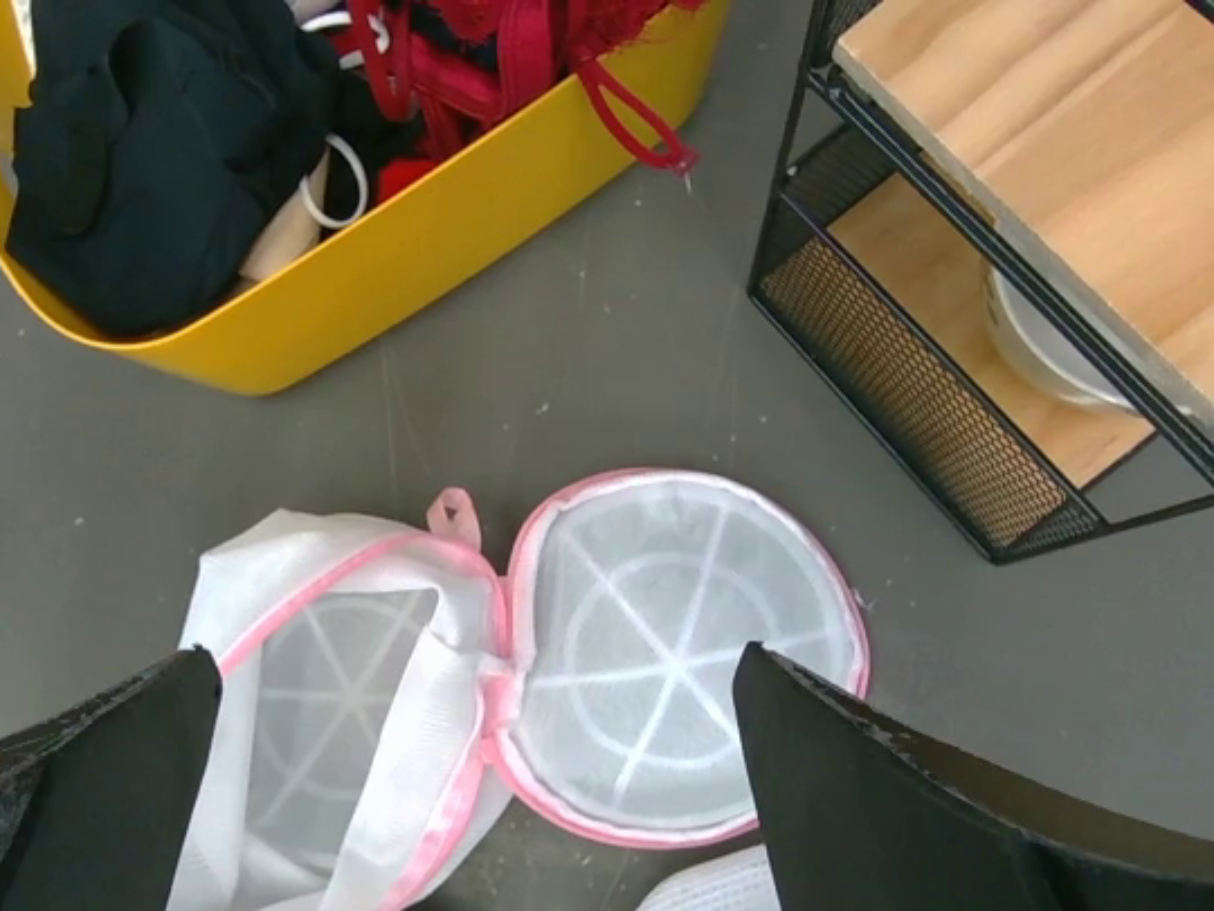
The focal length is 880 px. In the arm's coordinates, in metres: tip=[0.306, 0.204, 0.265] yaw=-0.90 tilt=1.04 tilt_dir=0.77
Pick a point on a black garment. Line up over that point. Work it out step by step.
Black garment: at (147, 136)
Going straight down, the gripper lands at: (573, 680)
Offset right in the picture ≈ -0.151 m
Offset up in the picture ≈ 0.201 m
Picture right, in the arm's axes = (cos(yaw), sin(yaw)) = (cos(-0.90), sin(-0.90)) = (0.622, -0.783)
Picture up, in the arm's axes = (-sin(yaw), cos(yaw)) = (0.783, 0.622)
Move = offset right × picture right + offset up × picture up = -0.151 × (0.622, -0.783) + 0.201 × (0.783, 0.622) = (0.063, 0.243) m
New position = tip + move = (0.306, 0.204) + (0.063, 0.243) = (0.369, 0.447) m
Distance to move = √(0.063² + 0.243²) = 0.251 m
Lined up before moving (within 0.02 m)? 0.251 ≥ 0.02, so no
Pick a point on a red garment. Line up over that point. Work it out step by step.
Red garment: at (520, 46)
Going straight down, the gripper lands at: (573, 680)
Offset right in the picture ≈ -0.005 m
Offset up in the picture ≈ 0.198 m
Picture right, in the arm's axes = (cos(yaw), sin(yaw)) = (cos(-0.90), sin(-0.90)) = (0.622, -0.783)
Picture up, in the arm's axes = (-sin(yaw), cos(yaw)) = (0.783, 0.622)
Move = offset right × picture right + offset up × picture up = -0.005 × (0.622, -0.783) + 0.198 × (0.783, 0.622) = (0.152, 0.127) m
New position = tip + move = (0.306, 0.204) + (0.152, 0.127) = (0.458, 0.331) m
Distance to move = √(0.152² + 0.127²) = 0.198 m
Lined up before moving (within 0.02 m)? 0.198 ≥ 0.02, so no
